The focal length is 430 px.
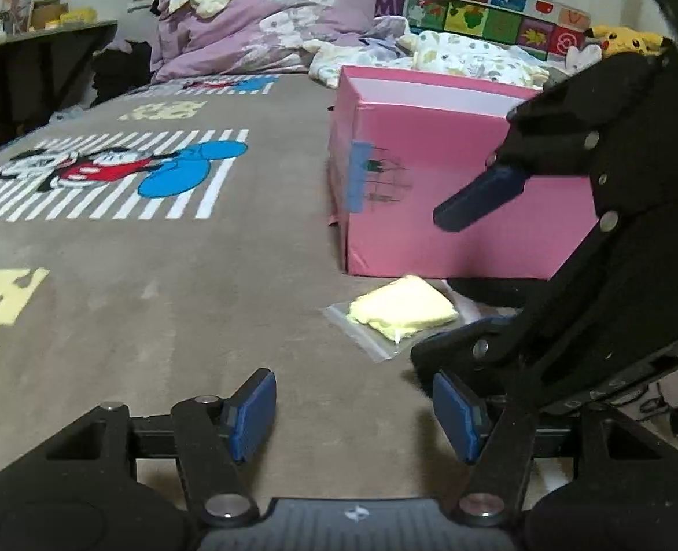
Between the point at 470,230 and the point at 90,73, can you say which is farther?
the point at 90,73

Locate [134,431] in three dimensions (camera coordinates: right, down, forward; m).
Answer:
(-0.048, 0.036, 0.089)

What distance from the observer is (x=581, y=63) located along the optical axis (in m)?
1.516

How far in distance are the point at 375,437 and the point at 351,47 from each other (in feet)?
3.699

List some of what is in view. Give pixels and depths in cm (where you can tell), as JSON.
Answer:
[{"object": "rug", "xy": [128, 259], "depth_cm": 26.9}, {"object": "pink box", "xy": [446, 190]}, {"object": "clear plastic bag", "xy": [404, 311]}]

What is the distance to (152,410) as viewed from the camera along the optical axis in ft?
0.555

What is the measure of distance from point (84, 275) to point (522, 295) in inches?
11.30

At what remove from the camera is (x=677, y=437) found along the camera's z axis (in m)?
0.164

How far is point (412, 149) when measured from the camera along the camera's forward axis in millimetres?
230

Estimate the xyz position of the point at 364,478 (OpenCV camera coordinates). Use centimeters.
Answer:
(0.9, 7.8, 15.3)

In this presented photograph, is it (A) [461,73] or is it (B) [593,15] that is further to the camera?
(B) [593,15]

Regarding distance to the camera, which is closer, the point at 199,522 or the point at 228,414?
the point at 199,522

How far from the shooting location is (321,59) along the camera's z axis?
1.042 m

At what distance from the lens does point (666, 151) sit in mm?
105

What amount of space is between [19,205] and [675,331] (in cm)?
47.8

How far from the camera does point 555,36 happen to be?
157.6 centimetres

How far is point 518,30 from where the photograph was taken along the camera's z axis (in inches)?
61.82

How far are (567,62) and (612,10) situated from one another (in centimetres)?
46.7
